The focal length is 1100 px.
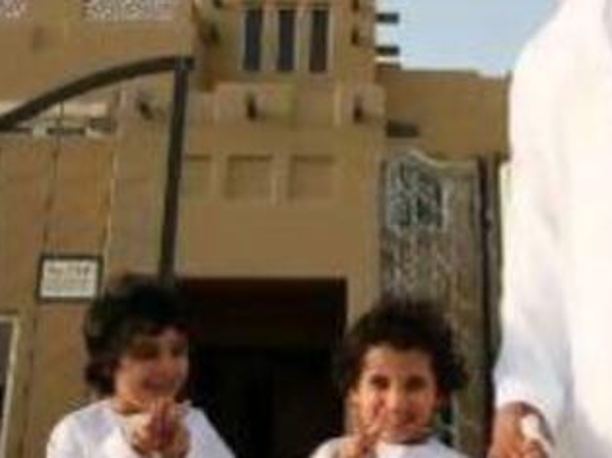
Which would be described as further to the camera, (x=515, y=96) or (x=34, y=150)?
(x=34, y=150)

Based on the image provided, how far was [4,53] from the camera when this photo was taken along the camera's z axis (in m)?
16.3

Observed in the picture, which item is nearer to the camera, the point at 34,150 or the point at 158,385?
the point at 158,385

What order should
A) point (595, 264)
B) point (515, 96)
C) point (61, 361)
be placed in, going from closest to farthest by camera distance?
point (595, 264) → point (515, 96) → point (61, 361)

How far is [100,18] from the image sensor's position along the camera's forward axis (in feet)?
55.0

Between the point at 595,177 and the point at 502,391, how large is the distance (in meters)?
0.45

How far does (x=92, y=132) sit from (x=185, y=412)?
12928mm

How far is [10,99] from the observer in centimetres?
1601

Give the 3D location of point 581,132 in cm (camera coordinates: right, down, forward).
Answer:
(55, -19, 214)

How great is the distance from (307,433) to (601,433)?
14346 mm

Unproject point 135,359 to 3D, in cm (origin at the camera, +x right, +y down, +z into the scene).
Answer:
(-40, 31, 270)

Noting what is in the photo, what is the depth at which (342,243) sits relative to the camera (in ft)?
44.1

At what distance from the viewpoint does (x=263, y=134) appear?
14.2 m

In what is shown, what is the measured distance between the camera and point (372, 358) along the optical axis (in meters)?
2.41

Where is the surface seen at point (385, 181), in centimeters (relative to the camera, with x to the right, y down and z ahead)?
(100, -60, 1373)

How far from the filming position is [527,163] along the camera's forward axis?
7.48 feet

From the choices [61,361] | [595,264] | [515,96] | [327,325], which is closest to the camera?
[595,264]

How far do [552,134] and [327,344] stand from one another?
13458mm

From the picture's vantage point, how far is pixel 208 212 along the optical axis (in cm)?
1367

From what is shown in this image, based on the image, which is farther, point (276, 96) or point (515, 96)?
point (276, 96)

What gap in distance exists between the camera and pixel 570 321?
2091 mm

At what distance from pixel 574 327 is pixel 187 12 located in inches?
607

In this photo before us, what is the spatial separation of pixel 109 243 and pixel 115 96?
2.44m
